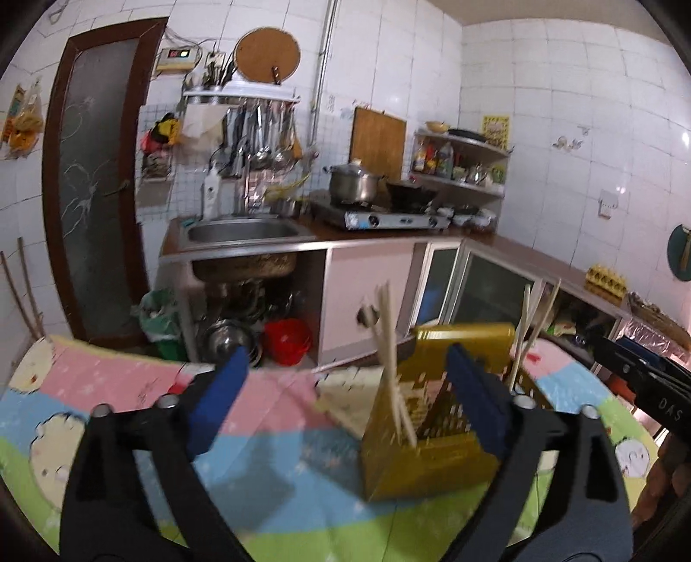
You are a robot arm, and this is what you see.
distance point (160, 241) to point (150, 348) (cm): 64.7
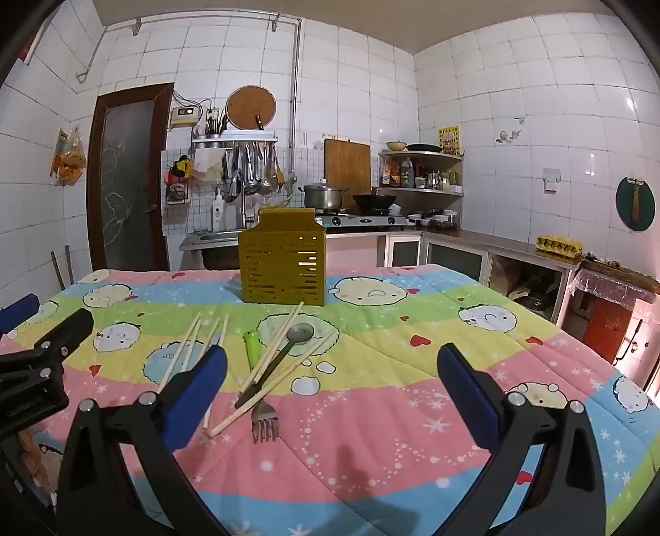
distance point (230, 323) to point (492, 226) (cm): 203.1
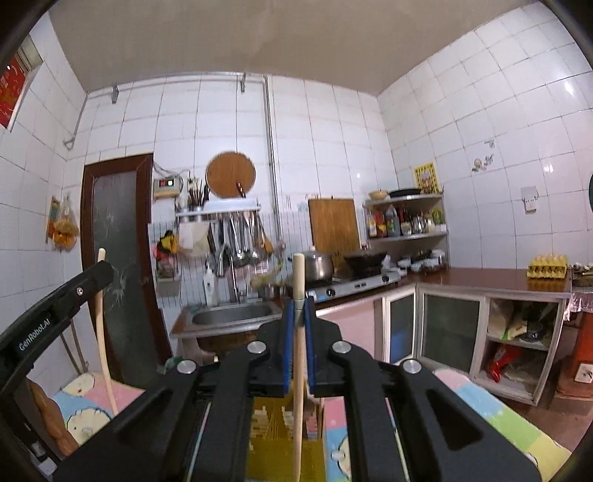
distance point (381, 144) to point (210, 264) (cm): 201.1
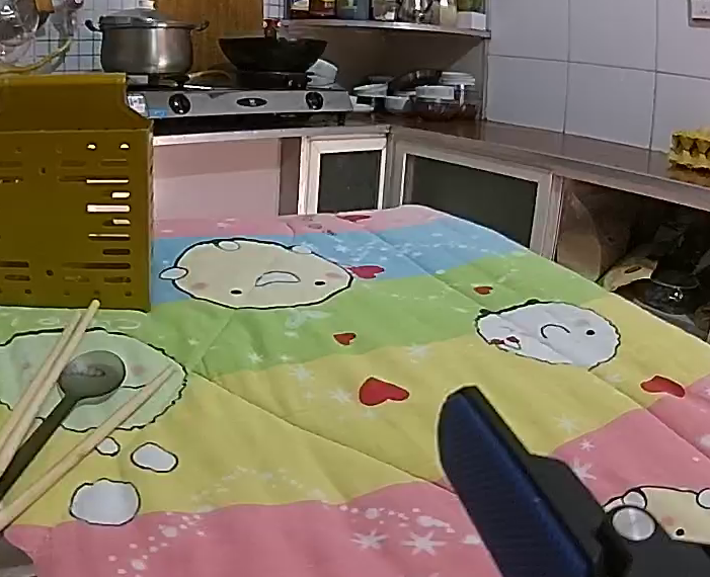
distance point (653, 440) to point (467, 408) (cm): 23.9
